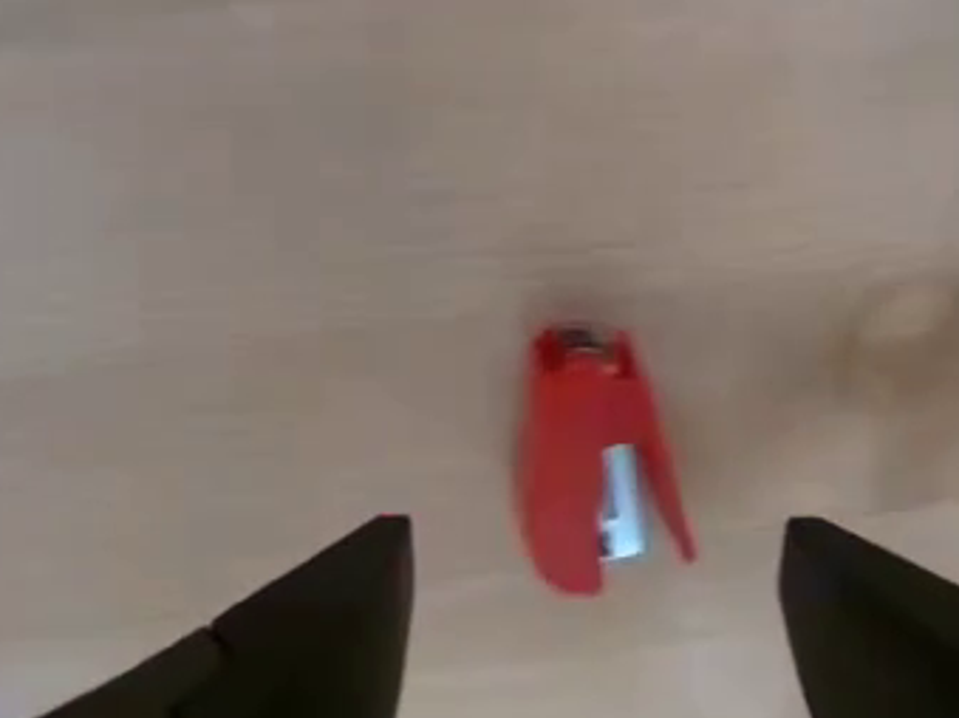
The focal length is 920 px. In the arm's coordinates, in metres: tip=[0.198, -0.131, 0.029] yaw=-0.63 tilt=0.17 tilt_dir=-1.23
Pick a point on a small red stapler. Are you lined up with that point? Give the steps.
Small red stapler: at (592, 442)
Going straight down, the gripper lands at: (544, 424)
Offset right in the picture ≈ 0.008 m
Offset up in the picture ≈ -0.003 m
Picture right, in the arm's axes = (cos(yaw), sin(yaw)) = (cos(-0.63), sin(-0.63)) = (0.808, -0.589)
Picture up, in the arm's axes = (-sin(yaw), cos(yaw)) = (0.589, 0.808)
Move = offset right * picture right + offset up * picture up = 0.008 * (0.808, -0.589) + (-0.003) * (0.589, 0.808) = (0.005, -0.007) m
New position = tip + move = (0.198, -0.131) + (0.005, -0.007) = (0.203, -0.138) m
Length of the move = sqrt(0.005^2 + (-0.007)^2) = 0.009 m
Lined up (within 0.02 m)? 0.009 < 0.02, so yes
